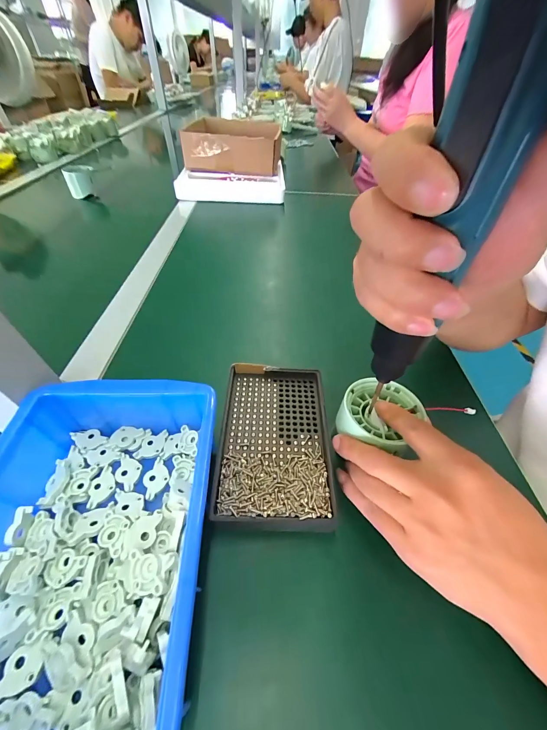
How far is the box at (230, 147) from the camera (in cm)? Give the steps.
Endpoints: (180, 143), (280, 150)
Real span: about 25.3 cm
Span in the image = sqrt((280 - 180)^2 + (150 - 143)^2) = 100 px
Focal length: about 280 px
Depth = focal length * real span / span in the image = 280 * 25.3 / 100 = 70.8 cm
